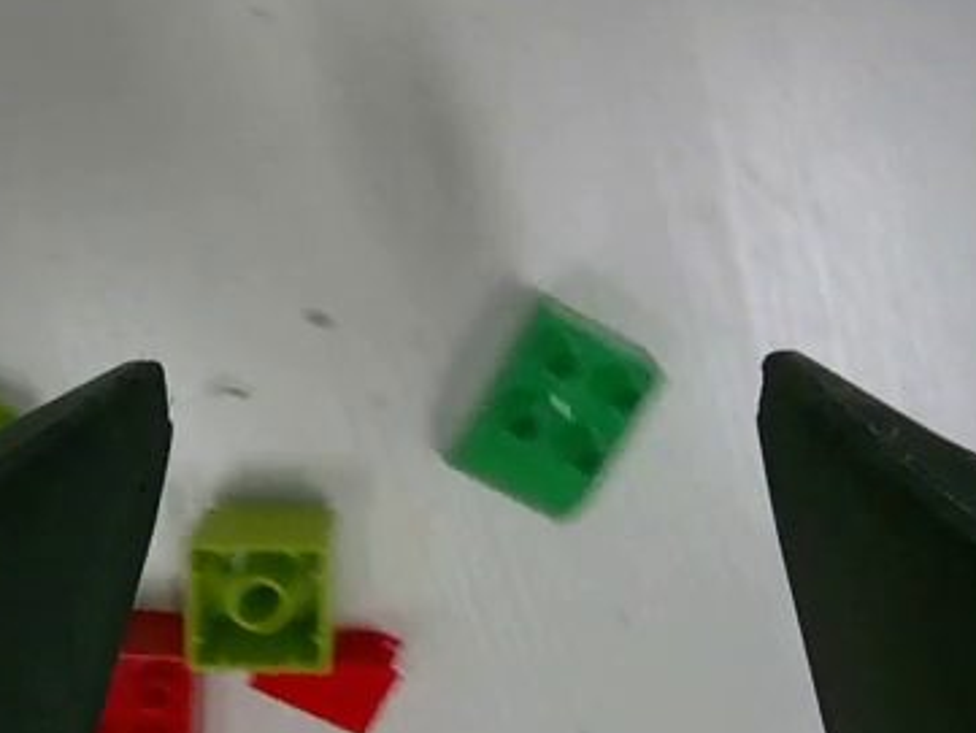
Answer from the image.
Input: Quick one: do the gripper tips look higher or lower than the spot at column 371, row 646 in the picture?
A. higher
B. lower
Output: A
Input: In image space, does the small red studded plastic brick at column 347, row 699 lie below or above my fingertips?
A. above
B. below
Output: B
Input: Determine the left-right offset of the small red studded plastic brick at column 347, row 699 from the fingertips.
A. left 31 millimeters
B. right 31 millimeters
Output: A
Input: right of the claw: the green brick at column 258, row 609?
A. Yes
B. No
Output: B
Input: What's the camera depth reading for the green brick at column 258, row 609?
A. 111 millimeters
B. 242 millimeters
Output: B
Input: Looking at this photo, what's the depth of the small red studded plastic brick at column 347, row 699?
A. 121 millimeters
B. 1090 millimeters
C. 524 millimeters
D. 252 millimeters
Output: D
